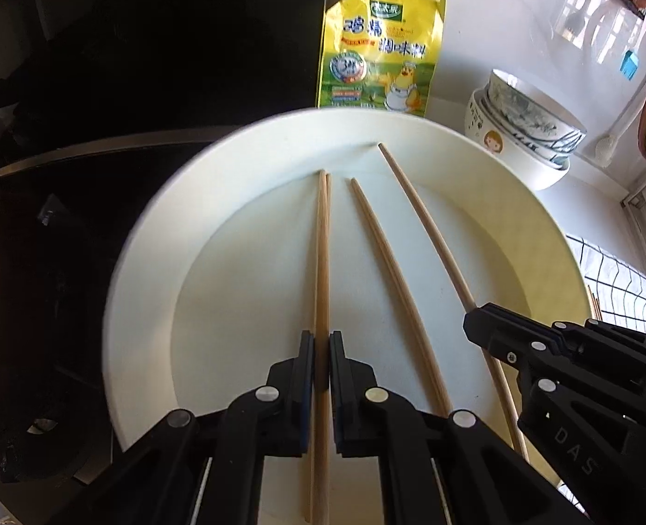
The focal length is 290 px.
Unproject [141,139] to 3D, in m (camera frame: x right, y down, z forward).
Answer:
(-0.208, -0.143, 0.256)

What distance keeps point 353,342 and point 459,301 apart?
3.18 inches

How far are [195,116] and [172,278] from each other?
0.186 metres

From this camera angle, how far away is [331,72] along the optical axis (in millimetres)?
246

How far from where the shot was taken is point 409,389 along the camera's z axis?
15.2 centimetres

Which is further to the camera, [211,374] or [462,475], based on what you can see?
[211,374]

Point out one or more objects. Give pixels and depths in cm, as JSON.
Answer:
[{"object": "large white basin", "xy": [150, 254], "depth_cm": 13.2}, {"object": "chopstick", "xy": [322, 259], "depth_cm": 17.2}, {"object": "yellow seasoning pouch", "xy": [381, 50], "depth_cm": 22.8}]

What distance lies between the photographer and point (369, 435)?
0.066 meters

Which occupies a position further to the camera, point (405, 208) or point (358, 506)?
point (405, 208)

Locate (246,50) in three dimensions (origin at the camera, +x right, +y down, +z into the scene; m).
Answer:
(-0.064, -0.179, 0.185)

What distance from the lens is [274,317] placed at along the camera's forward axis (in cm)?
16.6

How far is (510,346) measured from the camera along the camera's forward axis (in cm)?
9.9

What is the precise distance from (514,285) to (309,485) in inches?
8.11

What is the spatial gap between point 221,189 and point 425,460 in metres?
0.178

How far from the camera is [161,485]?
0.132 ft

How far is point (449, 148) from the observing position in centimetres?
18.7

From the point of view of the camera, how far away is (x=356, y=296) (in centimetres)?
17.6

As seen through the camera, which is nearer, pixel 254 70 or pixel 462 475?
pixel 462 475
